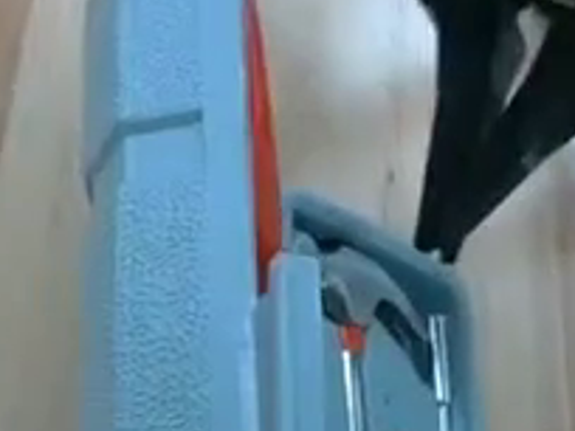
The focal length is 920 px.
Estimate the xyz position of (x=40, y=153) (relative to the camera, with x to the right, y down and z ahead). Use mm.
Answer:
(-64, -16, 233)

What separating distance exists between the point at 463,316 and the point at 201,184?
248mm

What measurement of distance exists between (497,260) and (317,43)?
6.07 inches

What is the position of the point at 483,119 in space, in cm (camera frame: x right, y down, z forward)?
(5.5, -2.6, 27.1)

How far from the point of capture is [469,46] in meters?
0.27

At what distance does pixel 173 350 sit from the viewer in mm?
109

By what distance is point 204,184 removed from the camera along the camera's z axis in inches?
4.72

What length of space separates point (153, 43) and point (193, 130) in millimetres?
16

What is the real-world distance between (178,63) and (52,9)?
135 mm

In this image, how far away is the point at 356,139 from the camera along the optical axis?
370 millimetres

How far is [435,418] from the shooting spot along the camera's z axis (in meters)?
0.32

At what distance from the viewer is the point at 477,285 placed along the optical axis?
1.402 ft

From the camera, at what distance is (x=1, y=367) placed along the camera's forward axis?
0.20 meters

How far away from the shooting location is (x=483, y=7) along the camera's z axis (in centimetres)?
26.6

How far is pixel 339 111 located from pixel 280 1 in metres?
0.05

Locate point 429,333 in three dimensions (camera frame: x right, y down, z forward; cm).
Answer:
(5.1, 4.4, 33.8)

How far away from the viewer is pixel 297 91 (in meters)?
0.34

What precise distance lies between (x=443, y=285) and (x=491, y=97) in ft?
0.30
